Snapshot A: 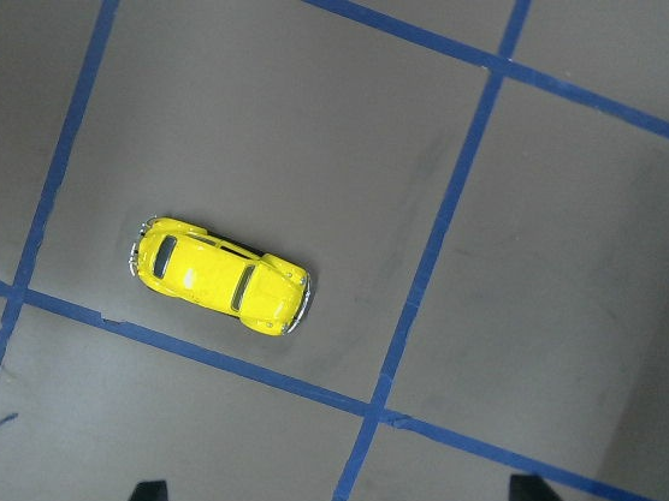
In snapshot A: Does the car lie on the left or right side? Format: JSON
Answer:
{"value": "left"}
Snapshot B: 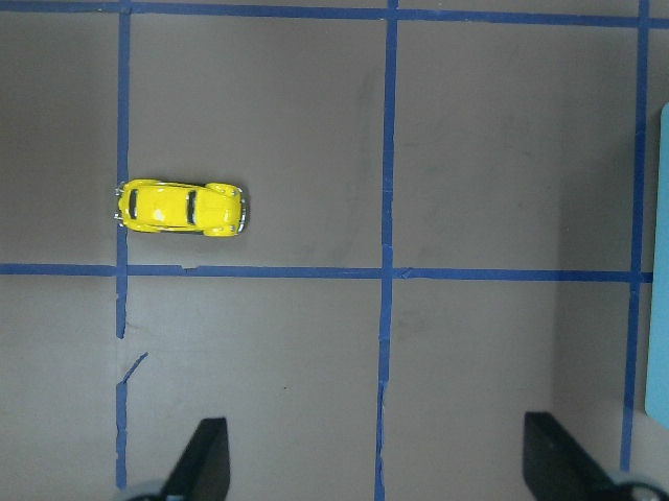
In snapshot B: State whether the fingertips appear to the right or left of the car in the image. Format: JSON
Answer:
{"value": "right"}
